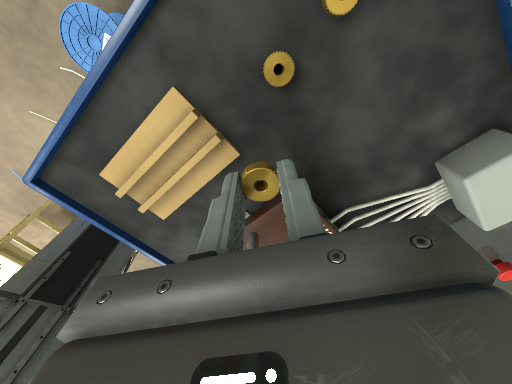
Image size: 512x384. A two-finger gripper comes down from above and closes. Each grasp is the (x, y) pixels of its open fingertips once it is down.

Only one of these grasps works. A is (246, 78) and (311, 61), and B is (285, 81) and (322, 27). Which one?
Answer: A

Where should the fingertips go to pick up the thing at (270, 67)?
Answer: [[264, 94], [293, 40]]

